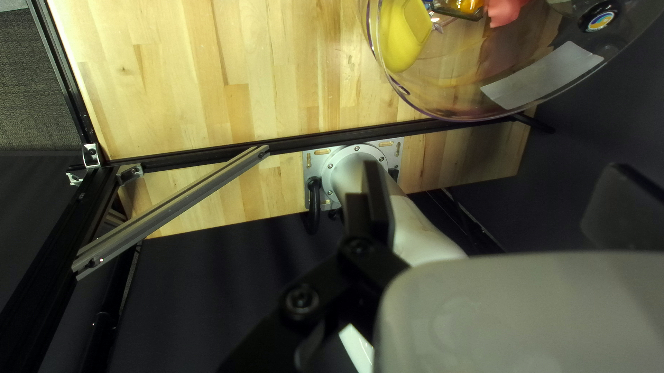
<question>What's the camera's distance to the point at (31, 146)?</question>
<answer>Approximately 135.1cm.</answer>
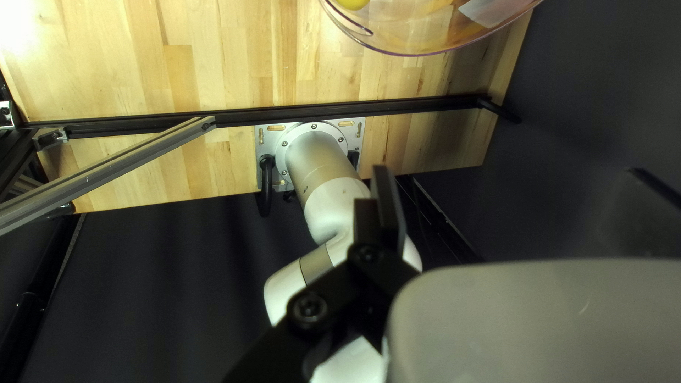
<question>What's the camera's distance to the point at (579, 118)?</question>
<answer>Approximately 59.3cm.</answer>
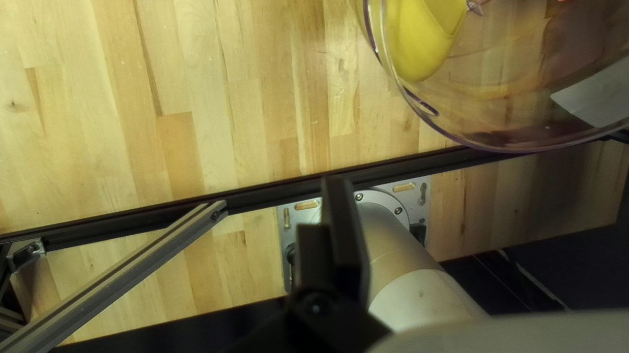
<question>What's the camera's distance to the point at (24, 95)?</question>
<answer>Approximately 48.2cm.</answer>
